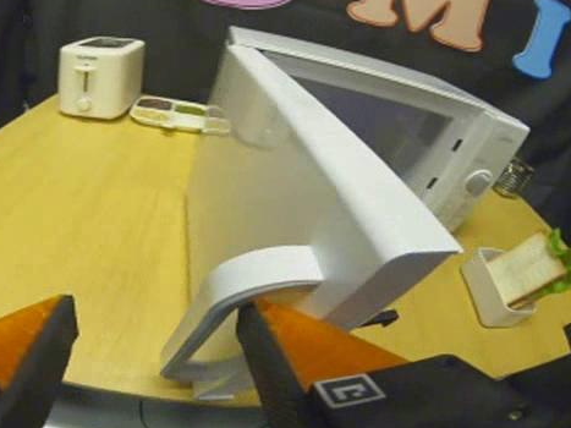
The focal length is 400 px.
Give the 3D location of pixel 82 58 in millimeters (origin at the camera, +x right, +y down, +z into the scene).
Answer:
(-318, -289, 521)

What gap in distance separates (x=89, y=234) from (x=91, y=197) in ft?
0.244

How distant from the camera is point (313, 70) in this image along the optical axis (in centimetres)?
40.6

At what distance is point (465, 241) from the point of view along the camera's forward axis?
2.103 ft

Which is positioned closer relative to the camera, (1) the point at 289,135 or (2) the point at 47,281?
(1) the point at 289,135

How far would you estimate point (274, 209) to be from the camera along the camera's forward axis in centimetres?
19.9

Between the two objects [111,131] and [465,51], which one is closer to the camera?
[111,131]

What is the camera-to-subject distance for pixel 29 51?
0.662 metres

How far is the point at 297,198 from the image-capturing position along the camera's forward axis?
0.579 ft

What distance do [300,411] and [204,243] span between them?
0.258 meters

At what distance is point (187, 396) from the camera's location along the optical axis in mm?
257

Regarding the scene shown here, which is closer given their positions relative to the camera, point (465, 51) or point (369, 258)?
point (369, 258)

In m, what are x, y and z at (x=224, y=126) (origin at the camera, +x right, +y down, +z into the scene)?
(-0.052, -0.087, 0.330)

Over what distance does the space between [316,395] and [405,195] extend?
91mm

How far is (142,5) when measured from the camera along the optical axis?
677 mm

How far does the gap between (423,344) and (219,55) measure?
73.4 centimetres

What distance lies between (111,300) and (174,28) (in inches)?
27.07

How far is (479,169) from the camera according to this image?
0.510 m

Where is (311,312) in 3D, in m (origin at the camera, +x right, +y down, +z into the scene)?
(0.012, 0.042, 0.145)

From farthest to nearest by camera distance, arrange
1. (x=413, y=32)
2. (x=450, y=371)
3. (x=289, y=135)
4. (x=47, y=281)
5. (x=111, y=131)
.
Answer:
(x=413, y=32)
(x=111, y=131)
(x=47, y=281)
(x=289, y=135)
(x=450, y=371)

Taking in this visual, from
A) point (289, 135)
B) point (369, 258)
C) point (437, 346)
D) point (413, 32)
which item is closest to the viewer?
point (369, 258)

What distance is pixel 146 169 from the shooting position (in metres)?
0.512

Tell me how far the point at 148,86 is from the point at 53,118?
0.293 m
